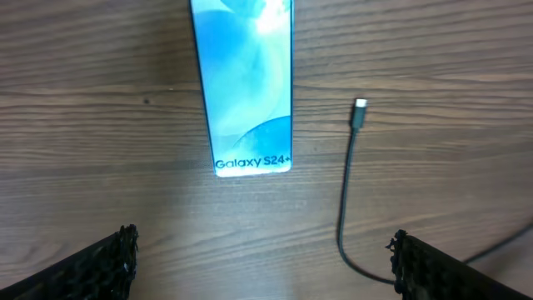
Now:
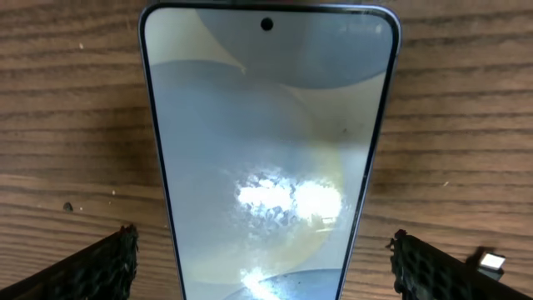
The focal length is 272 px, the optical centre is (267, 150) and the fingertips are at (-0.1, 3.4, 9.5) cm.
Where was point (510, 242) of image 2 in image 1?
[369, 94]
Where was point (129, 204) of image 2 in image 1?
[180, 95]
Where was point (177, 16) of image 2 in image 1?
out of view
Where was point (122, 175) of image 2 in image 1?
[175, 77]
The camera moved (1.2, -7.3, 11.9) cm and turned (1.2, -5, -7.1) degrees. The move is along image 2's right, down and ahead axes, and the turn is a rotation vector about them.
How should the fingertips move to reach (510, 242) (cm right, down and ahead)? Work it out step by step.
In image 1: (369, 94)
Lens distortion: small
With the camera's turn undone = (369, 94) rotated by (-1.2, 5, 7.1) degrees = (403, 113)
Disparity in y = 113 - 242 = -129 px
Pixels from centre = 113 - 150 = -37 px
Depth = (focal length * move down - pixels from centre * move ahead) / disparity = (272 * (-7.3) - (-37) * 11.9) / (-129) = (-1985.6 - (-440.3)) / (-129) = -1545.3 / (-129) = 12.0 cm
Right of the camera ≈ 10.9 cm
Down from the camera ≈ 4.1 cm
Offset = (right, down, depth) - fingertips = (10.9, 4.1, 12.0) - (-0.1, 3.4, 9.5) = (11.0, 0.7, 2.5) cm
Between the fingers? no
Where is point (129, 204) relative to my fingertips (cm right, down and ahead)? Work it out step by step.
In image 1: (180, 95)
Lens distortion: small
With the camera's turn undone = (180, 95) rotated by (-1.2, 5, 7.1) degrees = (213, 93)
Disparity in y = 93 - 204 = -111 px
Pixels from centre = 93 - 150 = -57 px
Depth = (focal length * move down - pixels from centre * move ahead) / disparity = (272 * (-7.3) - (-57) * 11.9) / (-111) = (-1985.6 - (-678.3)) / (-111) = -1307.3 / (-111) = 11.8 cm
Right of the camera = (x - centre x) * depth / focal length = (129 - 267) * 11.8 / 272 = -6.0 cm
Down from the camera = (y - centre y) * depth / focal length = (204 - 150) * 11.8 / 272 = 2.3 cm
Offset = (right, down, depth) - fingertips = (-6.0, 2.3, 11.8) - (-0.1, 3.4, 9.5) = (-5.9, -1.1, 2.3) cm
Between the fingers? no
